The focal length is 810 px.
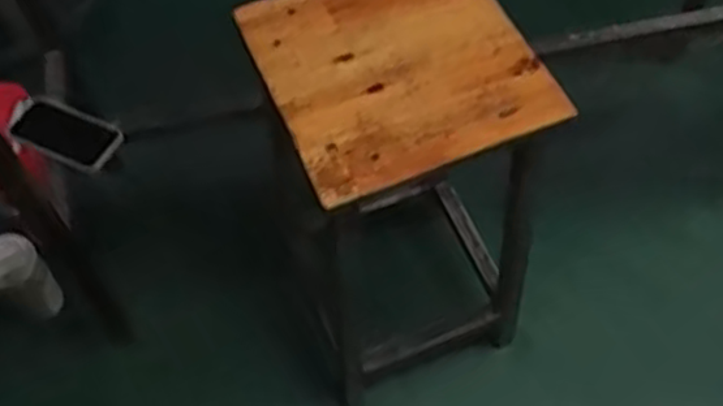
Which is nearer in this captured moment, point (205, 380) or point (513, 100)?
point (513, 100)

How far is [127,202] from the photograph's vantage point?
1.386 meters

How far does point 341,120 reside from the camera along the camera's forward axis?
87.0 cm

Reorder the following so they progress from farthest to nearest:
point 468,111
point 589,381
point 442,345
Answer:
point 589,381 > point 442,345 > point 468,111

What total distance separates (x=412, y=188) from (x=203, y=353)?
486 mm

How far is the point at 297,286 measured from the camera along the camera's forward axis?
1.445 metres

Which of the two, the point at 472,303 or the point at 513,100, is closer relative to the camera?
the point at 513,100

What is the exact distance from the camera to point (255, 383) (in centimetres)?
147.4

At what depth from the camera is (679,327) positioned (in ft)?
5.409

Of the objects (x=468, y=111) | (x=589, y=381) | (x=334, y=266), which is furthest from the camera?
(x=589, y=381)

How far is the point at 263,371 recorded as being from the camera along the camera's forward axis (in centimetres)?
147.6

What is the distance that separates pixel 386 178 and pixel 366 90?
0.116 metres

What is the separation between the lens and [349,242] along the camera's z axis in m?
1.388

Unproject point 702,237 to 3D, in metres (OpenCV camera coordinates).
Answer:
(0.695, 0.070, 1.598)

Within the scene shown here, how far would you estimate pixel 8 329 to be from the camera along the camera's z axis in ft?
4.786

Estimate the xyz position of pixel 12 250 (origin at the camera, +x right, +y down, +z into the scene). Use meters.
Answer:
(-0.559, 0.078, 1.341)

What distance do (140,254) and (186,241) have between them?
83mm

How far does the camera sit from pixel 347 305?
4.499 feet

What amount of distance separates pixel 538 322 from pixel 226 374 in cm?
67.3

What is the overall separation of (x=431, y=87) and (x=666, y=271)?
96.6 cm

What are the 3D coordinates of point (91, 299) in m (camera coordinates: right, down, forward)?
(-0.478, 0.174, 1.470)

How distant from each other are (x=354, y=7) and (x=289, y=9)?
77 mm
